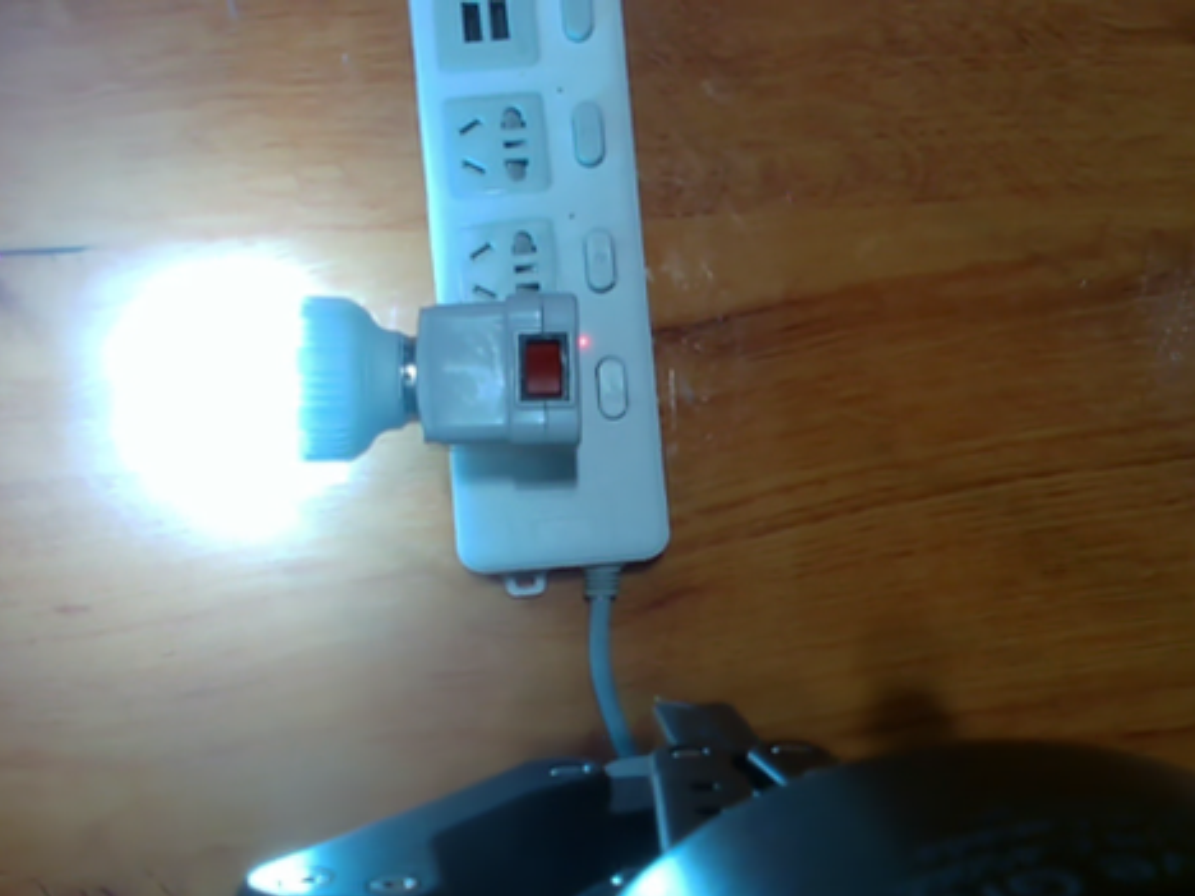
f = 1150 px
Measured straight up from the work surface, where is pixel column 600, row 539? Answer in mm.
~33 millimetres
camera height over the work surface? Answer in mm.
~408 millimetres
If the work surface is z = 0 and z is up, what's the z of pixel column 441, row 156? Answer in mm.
~33 millimetres
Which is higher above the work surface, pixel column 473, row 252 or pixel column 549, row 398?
pixel column 549, row 398
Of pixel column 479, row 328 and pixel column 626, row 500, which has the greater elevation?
pixel column 479, row 328
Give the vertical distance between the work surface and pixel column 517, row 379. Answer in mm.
~93 millimetres
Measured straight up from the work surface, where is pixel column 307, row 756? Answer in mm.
~0 millimetres
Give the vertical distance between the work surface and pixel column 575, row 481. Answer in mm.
~33 millimetres
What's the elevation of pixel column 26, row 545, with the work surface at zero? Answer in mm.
~0 millimetres
